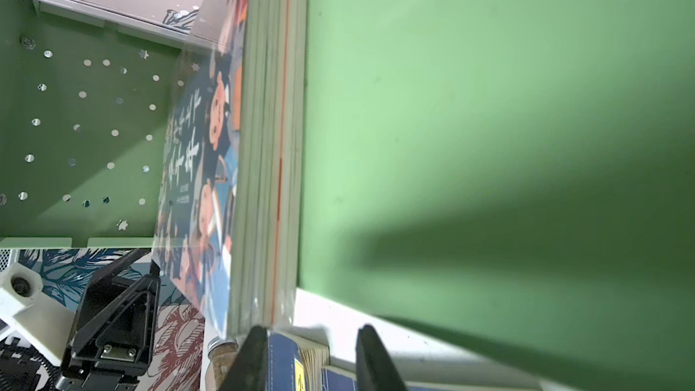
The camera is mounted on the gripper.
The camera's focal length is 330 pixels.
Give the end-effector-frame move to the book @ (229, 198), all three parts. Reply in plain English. About 3.0 cm left, 1.5 cm up and 4.5 cm forward.
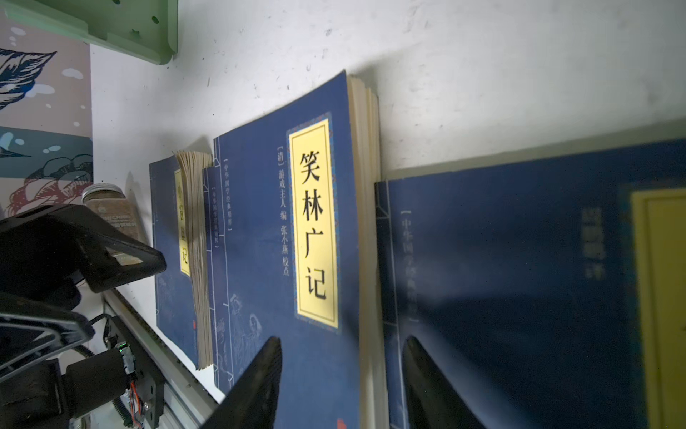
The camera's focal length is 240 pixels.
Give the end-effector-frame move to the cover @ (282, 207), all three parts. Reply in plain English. About 3.2 cm left, 2.7 cm up and 6.2 cm forward.
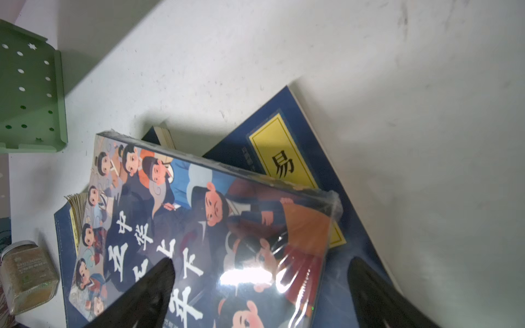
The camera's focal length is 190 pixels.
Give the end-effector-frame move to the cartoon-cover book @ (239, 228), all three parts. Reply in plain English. About 1.2 cm left, 0.0 cm up and 2.4 cm forward.
